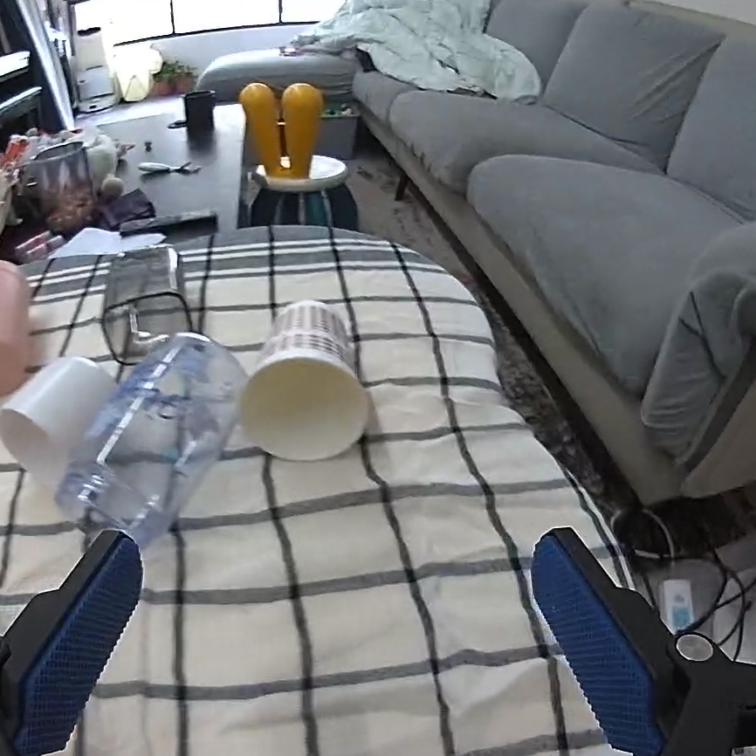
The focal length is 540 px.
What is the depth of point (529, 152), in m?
1.14
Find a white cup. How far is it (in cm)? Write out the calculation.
Position in the image: (301, 401)
Endpoints: (257, 362), (368, 410)
Span in the image = √((368 - 257)² + (410 - 362)²) = 121 px
Physical span ≈ 6.6 cm
Depth = focal length · physical span / span in the image = 540 · 6.6 / 121 = 29.5 cm
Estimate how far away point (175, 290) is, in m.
0.37
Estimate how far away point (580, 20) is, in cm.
143.9
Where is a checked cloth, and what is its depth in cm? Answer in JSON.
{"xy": [335, 712], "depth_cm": 20.7}
